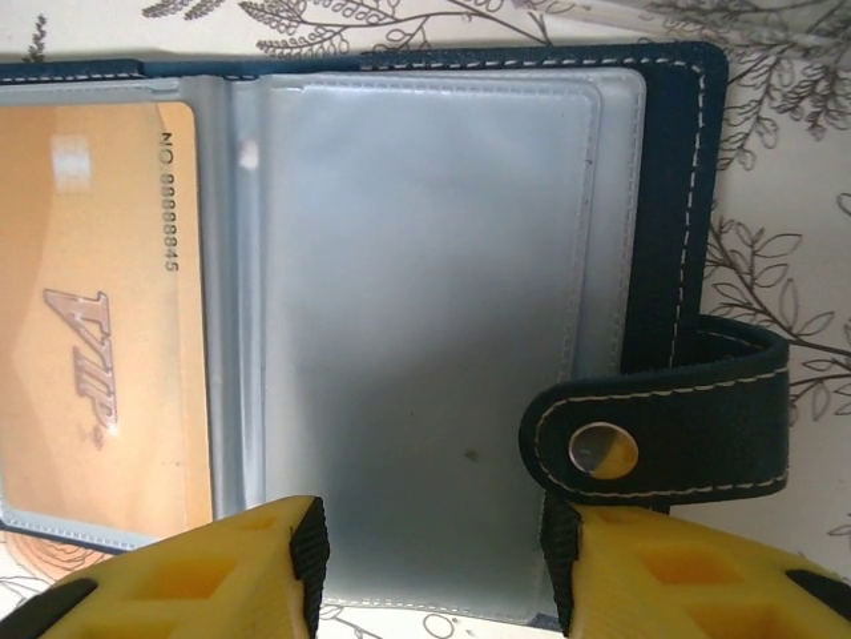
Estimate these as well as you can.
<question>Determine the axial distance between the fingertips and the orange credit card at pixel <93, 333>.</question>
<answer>26 millimeters</answer>
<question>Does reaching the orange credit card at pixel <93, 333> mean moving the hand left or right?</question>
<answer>left</answer>
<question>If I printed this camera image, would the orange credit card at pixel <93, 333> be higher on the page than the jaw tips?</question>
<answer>yes</answer>
